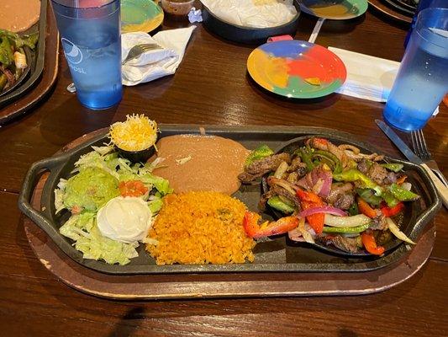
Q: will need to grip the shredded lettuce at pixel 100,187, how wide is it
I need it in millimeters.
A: The shredded lettuce at pixel 100,187 measures 104 mm across.
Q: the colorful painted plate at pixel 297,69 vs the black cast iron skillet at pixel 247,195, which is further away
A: Between the colorful painted plate at pixel 297,69 and the black cast iron skillet at pixel 247,195, the greater distance from the camera belongs to the colorful painted plate.
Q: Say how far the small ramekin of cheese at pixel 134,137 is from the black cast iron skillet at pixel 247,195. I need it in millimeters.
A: The black cast iron skillet at pixel 247,195 lies at a distance from the small ramekin of cheese at pixel 134,137 of about 139 mm.
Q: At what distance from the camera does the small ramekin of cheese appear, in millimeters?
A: The distance from the camera to the small ramekin of cheese comes out to 717 mm.
